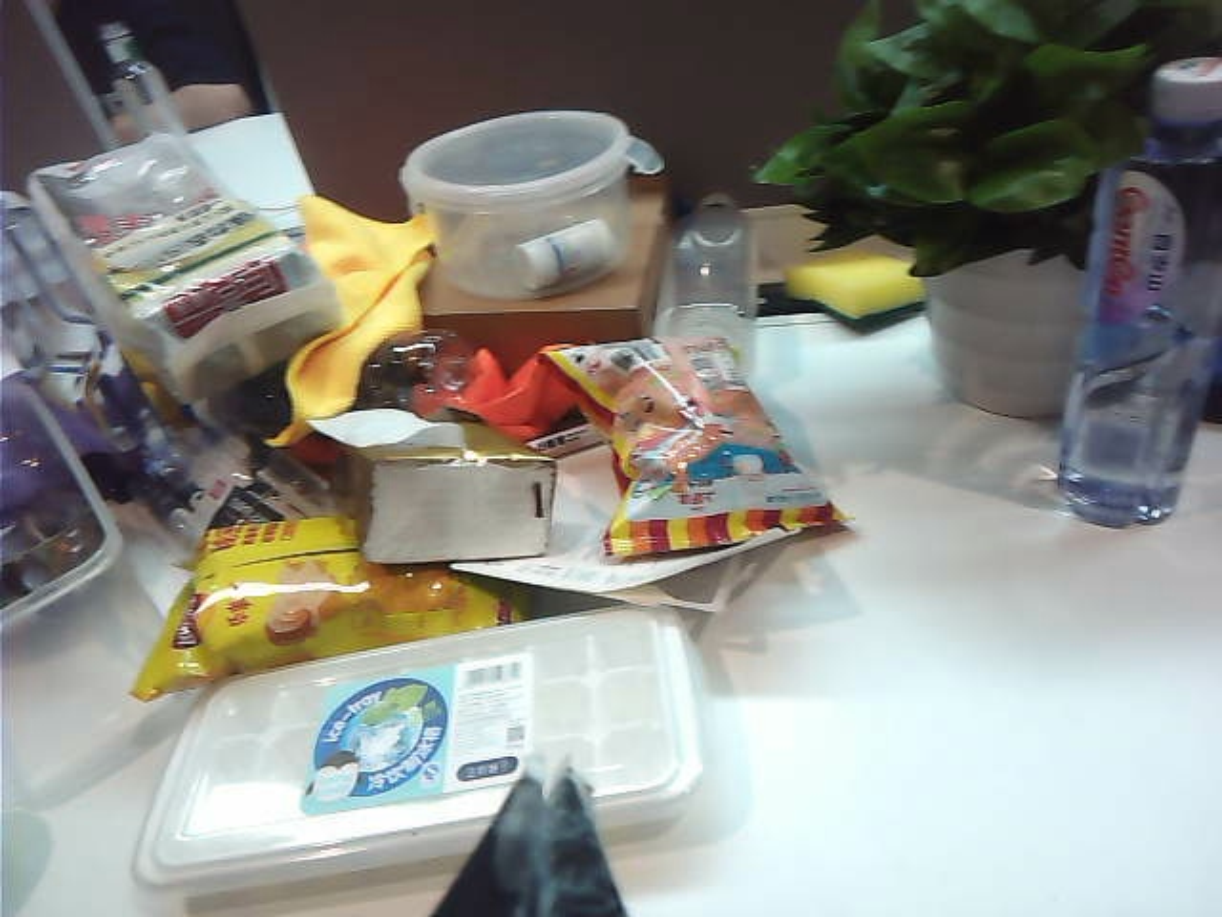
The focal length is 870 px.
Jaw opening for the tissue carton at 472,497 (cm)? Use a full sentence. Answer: For the tissue carton at 472,497, the width is 6.2 cm.
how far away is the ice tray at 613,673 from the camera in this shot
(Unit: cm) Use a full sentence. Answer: From the viewpoint of this photo, the ice tray at 613,673 is 41.1 cm away.
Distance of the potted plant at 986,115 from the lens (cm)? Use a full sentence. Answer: The potted plant at 986,115 is at a depth of 40.8 cm.
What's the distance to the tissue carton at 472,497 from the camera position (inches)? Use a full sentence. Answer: The tissue carton at 472,497 is at a depth of 17.9 in.
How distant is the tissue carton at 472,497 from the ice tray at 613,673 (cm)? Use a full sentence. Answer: Measured point to point, the ice tray at 613,673 and the tissue carton at 472,497 are 11.9 cm apart.
